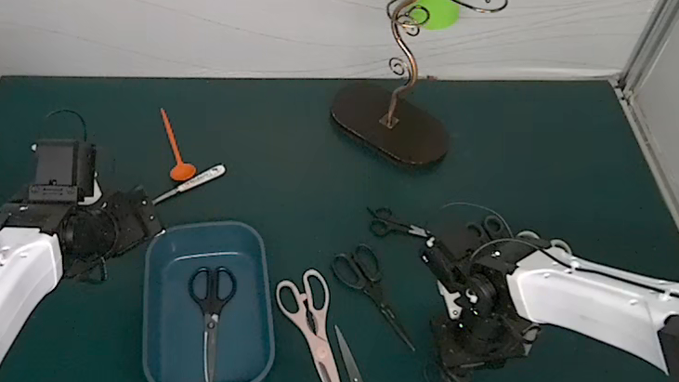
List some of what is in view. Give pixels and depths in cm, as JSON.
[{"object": "black scissors", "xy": [359, 270], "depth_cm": 98.6}, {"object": "pink handled scissors", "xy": [306, 300], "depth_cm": 95.7}, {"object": "black scissors", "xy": [210, 290], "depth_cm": 95.9}, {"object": "metal spoon white handle", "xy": [211, 175], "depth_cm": 109.6}, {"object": "black metal tree stand", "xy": [400, 126], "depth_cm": 115.1}, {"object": "blue plastic storage box", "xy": [207, 312], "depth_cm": 94.3}]
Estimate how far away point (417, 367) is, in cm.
89.7
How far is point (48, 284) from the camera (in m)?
0.61
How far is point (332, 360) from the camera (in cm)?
90.5
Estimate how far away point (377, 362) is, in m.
0.91
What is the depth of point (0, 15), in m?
1.15
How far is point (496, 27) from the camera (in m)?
1.20
